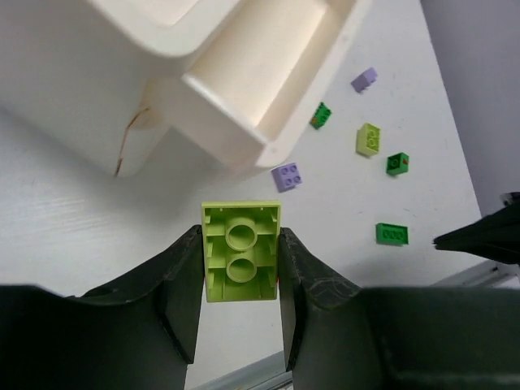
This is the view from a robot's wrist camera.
**Question:** In image coordinates where x increases rightward, what sign, negative or positive, does the horizontal displacement from the dark green lego near column 398, row 162 to the green brick near column 240, row 231 have?
**Answer:** negative

**Question:** If the rule is 'grab the yellow-green lego near column 369, row 134 unless it is farther from the camera than the green brick near column 240, row 231', should the yellow-green lego near column 369, row 134 be grabbed?
**Answer:** no

**Question:** Which way should I slide the crop box to centre the yellow-green lego near column 369, row 134, right or left?
**Answer:** right

**Question:** The arm sets a ruler down so it separates the yellow-green lego near column 369, row 134 from the pale purple brick near column 286, row 175. Which side of the ruler is the pale purple brick near column 286, row 175 on in the image, left or right?
**Answer:** left

**Question:** Which is horizontally closer to the image's right edge, the dark green lego near column 398, row 162 or the pale purple brick near column 286, row 175?
**Answer:** the dark green lego

